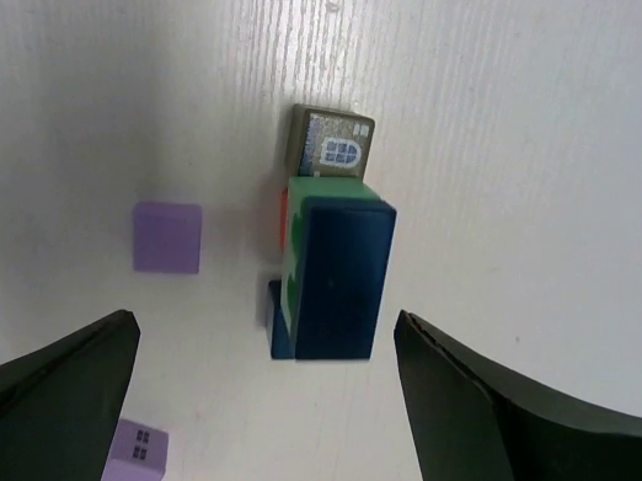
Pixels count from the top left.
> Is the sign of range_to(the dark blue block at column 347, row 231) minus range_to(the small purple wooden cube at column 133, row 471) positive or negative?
negative
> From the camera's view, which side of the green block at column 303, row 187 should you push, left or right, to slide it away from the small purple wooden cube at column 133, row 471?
left
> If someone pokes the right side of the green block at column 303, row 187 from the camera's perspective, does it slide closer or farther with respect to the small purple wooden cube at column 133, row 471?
closer
